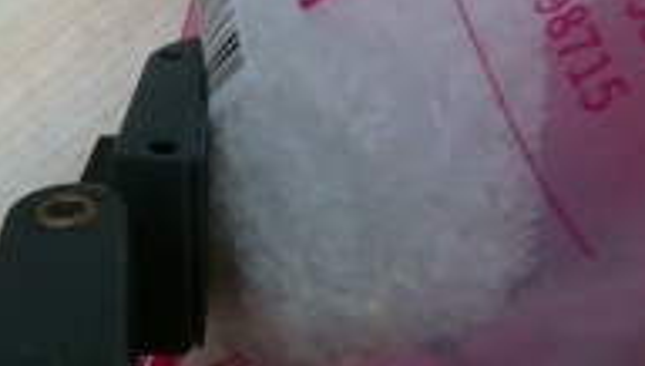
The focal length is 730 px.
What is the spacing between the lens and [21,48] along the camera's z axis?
4.84 inches

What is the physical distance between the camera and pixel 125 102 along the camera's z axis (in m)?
0.121

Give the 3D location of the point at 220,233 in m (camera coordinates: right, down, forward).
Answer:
(-0.012, 0.006, 0.084)

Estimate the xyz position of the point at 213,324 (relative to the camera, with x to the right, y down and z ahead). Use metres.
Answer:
(-0.013, 0.017, 0.088)

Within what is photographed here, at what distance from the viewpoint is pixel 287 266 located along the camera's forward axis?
3.05 inches

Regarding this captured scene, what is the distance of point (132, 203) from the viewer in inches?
3.05

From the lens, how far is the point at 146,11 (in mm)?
128

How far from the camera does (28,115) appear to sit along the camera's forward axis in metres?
0.118

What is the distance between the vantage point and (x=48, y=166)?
115mm

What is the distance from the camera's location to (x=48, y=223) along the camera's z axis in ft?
0.233

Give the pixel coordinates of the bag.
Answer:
[505, 85]
